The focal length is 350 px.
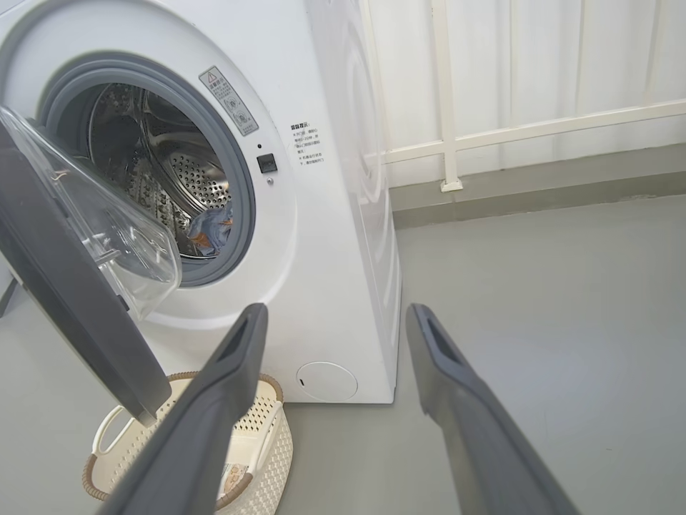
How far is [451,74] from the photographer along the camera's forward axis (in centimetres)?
102.7

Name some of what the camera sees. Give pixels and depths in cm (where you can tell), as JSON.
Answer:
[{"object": "white railing", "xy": [583, 119], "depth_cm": 104.1}, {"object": "cream basket", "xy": [254, 443]}, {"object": "washing machine", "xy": [340, 237], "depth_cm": 43.5}]

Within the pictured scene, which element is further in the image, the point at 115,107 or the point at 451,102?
the point at 451,102

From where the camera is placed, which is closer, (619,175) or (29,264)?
(29,264)

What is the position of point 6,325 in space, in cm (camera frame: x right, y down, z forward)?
(-133.0, 27.2, 127.9)

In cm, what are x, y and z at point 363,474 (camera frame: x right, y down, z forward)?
(3.0, 32.2, 52.0)

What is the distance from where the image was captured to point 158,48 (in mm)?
366

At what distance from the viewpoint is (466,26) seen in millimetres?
983

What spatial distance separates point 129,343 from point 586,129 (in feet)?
4.451

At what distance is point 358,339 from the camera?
522mm

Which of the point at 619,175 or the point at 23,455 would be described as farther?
the point at 619,175

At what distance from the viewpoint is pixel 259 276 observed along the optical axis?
1.681 ft

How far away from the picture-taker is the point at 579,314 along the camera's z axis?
0.705 metres

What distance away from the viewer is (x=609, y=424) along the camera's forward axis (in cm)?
50.7

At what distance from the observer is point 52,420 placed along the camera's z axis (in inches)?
29.56

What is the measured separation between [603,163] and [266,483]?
1.293 meters

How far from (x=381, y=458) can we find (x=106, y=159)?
0.686 meters

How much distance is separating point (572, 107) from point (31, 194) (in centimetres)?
129.1
